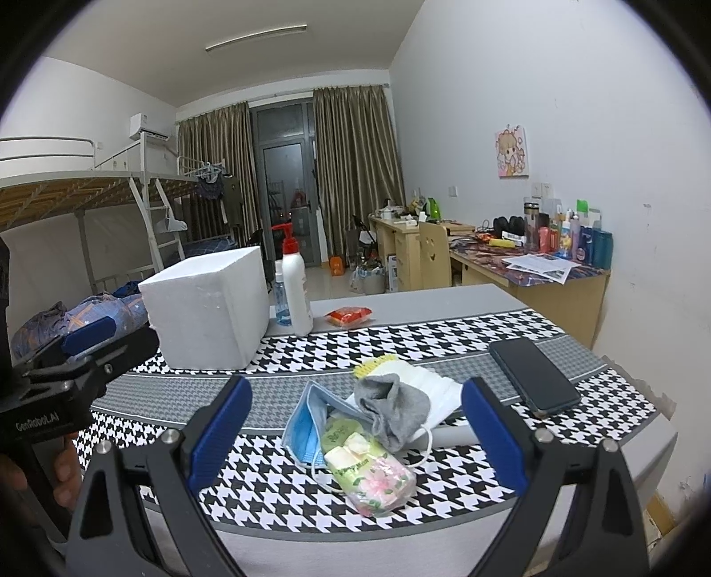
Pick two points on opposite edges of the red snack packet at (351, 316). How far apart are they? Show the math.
Physical size ~ 8.5 cm
Edge pixels: (325, 316), (369, 316)
Size in pixels = 369 - 325 = 44 px
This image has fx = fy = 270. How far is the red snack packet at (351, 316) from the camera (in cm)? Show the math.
Depth = focal length * physical size / size in pixels = 270 * 8.5 / 44 = 52.2 cm
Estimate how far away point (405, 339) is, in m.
0.442
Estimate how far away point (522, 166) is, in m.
1.155
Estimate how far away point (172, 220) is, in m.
1.766
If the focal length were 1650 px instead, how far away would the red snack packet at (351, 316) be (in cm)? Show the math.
Depth = focal length * physical size / size in pixels = 1650 * 8.5 / 44 = 318.8 cm
